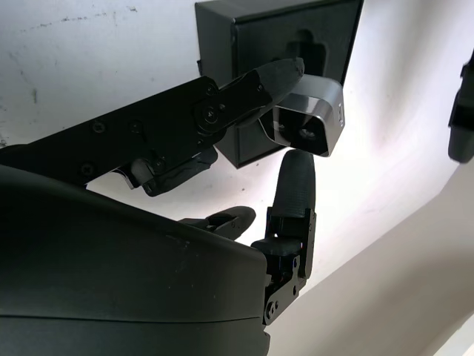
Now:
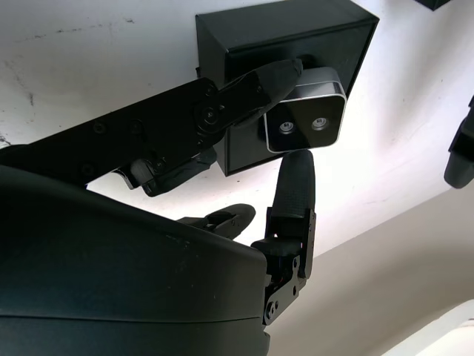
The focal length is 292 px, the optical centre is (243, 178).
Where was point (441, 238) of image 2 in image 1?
[442, 245]
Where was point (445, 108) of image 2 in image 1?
[425, 104]
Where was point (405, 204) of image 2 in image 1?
[402, 212]
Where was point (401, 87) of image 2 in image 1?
[384, 82]
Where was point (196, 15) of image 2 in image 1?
[196, 3]
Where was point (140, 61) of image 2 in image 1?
[143, 53]
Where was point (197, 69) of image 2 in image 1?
[198, 62]
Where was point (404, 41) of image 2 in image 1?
[381, 34]
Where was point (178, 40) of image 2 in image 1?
[180, 31]
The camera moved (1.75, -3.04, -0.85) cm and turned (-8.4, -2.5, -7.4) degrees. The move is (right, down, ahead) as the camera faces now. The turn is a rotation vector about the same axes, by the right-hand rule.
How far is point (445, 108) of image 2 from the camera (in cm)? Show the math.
Match in image 1: (425, 104)
Lens distortion: small
With the camera's turn undone = (425, 104) rotated by (8.4, 2.5, 7.4) degrees = (464, 81)
Parallax in y = 81 - 108 = -27 px
Pixels from centre = 81 - 178 = -97 px
Depth = (focal length * move down - pixels from centre * move ahead) / parallax = (292 * (-3.04) - (-97) * (-0.85)) / (-27) = (-887.68 - 82.45) / (-27) = -970.13 / (-27) = 35.9 cm
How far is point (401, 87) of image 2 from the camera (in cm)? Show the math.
Match in image 1: (384, 82)
Lens distortion: small
With the camera's turn undone = (384, 82) rotated by (8.4, 2.5, 7.4) degrees = (424, 51)
Parallax in y = 51 - 87 = -36 px
Pixels from centre = 51 - 178 = -127 px
Depth = (focal length * move down - pixels from centre * move ahead) / parallax = (292 * (-3.04) - (-127) * (-0.85)) / (-36) = (-887.68 - 107.95) / (-36) = -995.63 / (-36) = 27.7 cm
